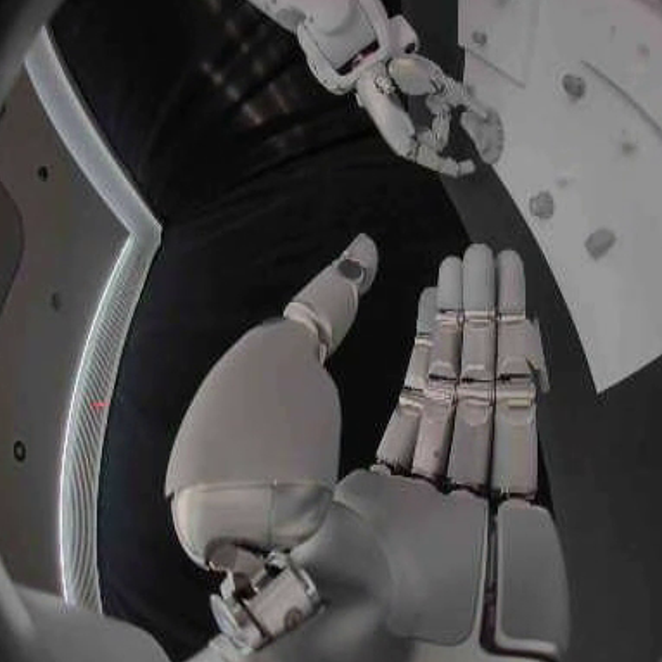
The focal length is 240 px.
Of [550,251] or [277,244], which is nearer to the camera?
[550,251]

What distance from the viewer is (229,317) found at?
93.8cm

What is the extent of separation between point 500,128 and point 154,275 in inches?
67.39

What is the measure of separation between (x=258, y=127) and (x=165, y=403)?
4.698 feet

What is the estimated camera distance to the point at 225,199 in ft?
4.79

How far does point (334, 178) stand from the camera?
4.129 feet

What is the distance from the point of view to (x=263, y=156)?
150.8 centimetres

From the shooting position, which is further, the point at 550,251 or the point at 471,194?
the point at 471,194

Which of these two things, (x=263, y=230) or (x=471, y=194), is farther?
(x=263, y=230)

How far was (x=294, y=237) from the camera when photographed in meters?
1.07

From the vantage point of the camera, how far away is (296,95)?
4.154ft

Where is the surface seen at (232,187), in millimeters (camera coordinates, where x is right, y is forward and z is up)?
(-723, 1530, 814)

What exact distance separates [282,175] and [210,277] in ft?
2.39

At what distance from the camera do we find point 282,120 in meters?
1.36

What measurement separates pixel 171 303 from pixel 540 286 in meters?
1.41

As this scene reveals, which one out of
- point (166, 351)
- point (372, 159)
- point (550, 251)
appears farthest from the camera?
point (372, 159)

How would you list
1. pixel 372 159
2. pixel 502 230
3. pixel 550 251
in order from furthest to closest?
pixel 372 159 > pixel 502 230 > pixel 550 251

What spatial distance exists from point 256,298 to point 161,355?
1.733ft

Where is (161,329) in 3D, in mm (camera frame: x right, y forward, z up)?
(-857, 1042, 10)

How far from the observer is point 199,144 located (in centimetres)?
132.3

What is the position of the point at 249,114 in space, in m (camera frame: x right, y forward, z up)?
(-0.571, 1.293, 1.129)

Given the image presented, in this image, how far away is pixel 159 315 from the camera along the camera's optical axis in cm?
109.4

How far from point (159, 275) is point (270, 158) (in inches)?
38.31
